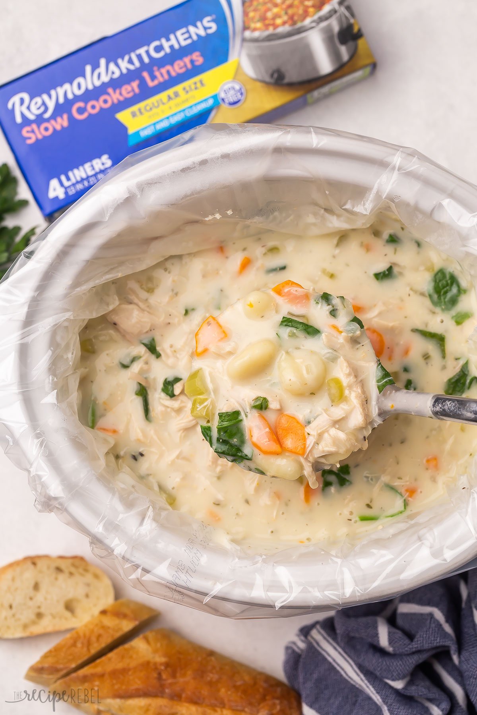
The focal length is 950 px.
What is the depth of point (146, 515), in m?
0.501
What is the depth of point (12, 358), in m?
0.497
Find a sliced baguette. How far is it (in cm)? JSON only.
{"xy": [91, 640], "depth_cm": 58.3}
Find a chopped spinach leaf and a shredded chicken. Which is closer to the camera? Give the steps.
Chopped spinach leaf: at (231, 437), depth ≈ 48.6 cm
Shredded chicken: at (130, 321), depth ≈ 53.8 cm
Depths: 48.6 < 53.8
Answer: chopped spinach leaf
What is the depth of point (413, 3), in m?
0.627
